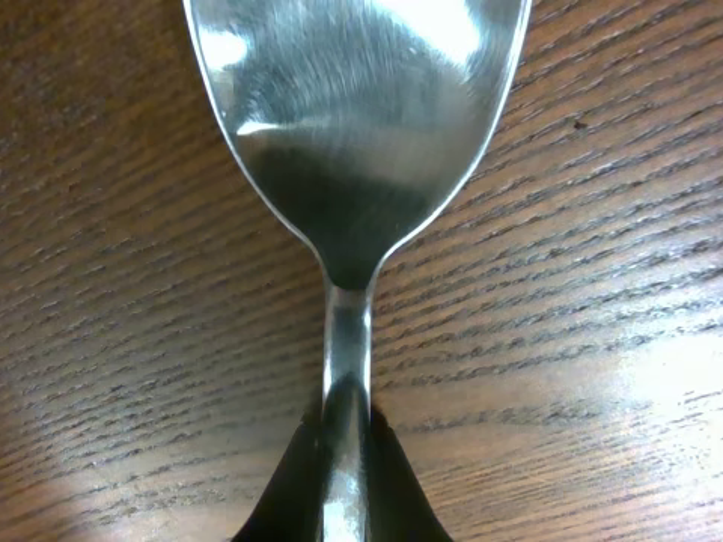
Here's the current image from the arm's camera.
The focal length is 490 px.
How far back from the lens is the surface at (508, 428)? 9.5 cm
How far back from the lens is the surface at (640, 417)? 9.2 cm
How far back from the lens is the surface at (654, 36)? 7.0 cm
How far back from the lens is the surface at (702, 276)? 8.2 cm
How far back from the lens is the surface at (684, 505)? 9.9 cm
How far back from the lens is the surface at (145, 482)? 10.5 cm
